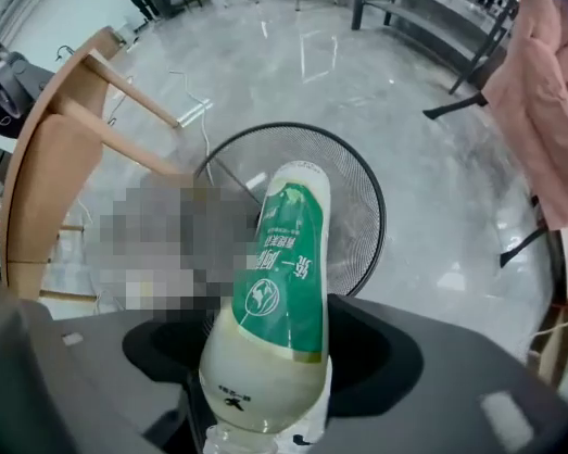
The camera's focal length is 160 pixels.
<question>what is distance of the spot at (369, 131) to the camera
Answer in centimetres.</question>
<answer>44.3</answer>
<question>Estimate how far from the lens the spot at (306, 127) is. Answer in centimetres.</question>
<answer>18.5</answer>
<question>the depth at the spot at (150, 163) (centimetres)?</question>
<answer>26.0</answer>
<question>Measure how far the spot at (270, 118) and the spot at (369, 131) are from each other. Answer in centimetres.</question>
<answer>32.3</answer>
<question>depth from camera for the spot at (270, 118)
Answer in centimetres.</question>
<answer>48.1</answer>
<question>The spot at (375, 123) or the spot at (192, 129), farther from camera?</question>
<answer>spot at (192, 129)</answer>
